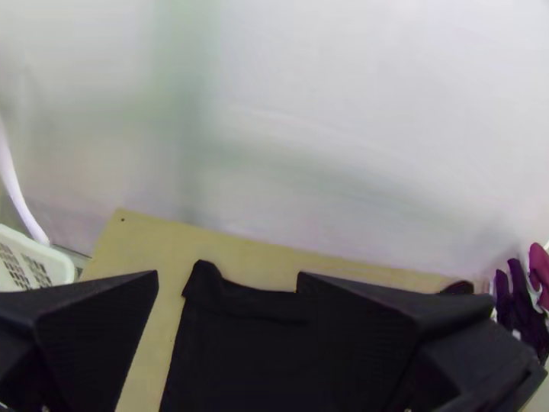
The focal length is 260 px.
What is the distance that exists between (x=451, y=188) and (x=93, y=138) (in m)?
0.754

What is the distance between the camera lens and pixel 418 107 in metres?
0.383

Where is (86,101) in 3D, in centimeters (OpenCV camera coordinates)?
(-32.2, -19.2, 35.0)

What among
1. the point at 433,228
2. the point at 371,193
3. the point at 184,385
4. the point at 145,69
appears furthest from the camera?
the point at 433,228

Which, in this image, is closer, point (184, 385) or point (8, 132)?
point (184, 385)

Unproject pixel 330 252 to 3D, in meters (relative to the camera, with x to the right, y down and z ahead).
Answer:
(0.139, 0.112, 0.627)

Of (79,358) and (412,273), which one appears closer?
(79,358)

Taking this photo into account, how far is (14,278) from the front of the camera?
0.408m

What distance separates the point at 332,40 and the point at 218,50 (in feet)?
0.547

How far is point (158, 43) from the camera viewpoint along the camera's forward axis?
12.14 inches

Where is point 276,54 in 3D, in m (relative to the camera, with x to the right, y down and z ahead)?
(0.011, -0.220, 0.340)

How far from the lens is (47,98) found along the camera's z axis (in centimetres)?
32.3

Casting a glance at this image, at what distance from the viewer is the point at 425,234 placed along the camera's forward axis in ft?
1.924

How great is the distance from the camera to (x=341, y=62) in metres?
0.344

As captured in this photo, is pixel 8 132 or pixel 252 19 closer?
pixel 252 19

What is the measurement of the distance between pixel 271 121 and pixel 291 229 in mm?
257

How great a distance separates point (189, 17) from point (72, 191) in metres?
0.485

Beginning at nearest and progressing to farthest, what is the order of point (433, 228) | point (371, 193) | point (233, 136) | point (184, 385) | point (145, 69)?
point (184, 385), point (145, 69), point (233, 136), point (371, 193), point (433, 228)

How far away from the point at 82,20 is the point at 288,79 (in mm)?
343

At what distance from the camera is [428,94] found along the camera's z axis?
36.5 cm

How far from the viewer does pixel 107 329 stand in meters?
0.059

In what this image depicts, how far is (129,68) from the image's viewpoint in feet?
1.074

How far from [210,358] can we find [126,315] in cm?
30.4
